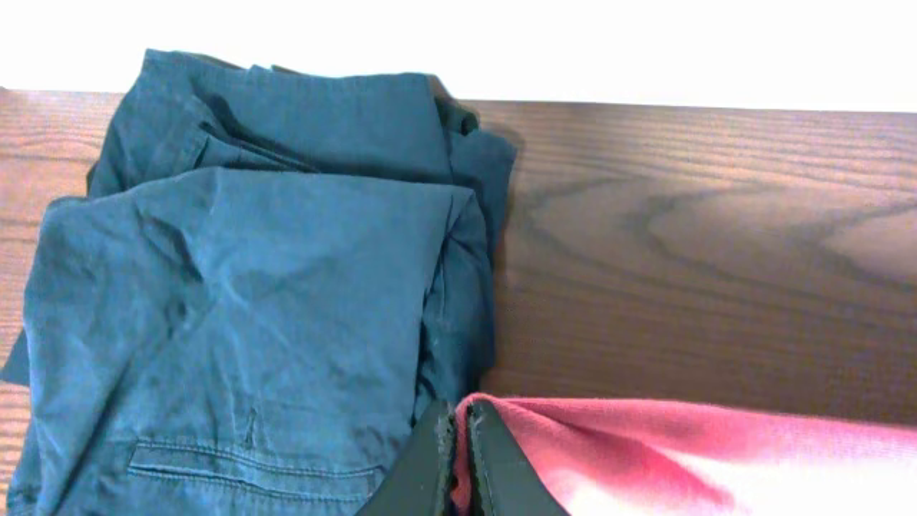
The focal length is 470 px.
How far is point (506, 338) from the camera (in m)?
0.318
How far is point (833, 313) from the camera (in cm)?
29.5
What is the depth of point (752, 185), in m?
0.327
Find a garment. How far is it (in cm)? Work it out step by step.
Location: (260, 310)
Endpoints: (31, 277), (491, 319)
Span in the image = √((491 − 31)² + (319 − 277)²) = 462 px
Real span ≈ 26.3 cm
Depth = focal length × real span ÷ span in the image = 470 × 26.3 ÷ 462 = 26.8 cm
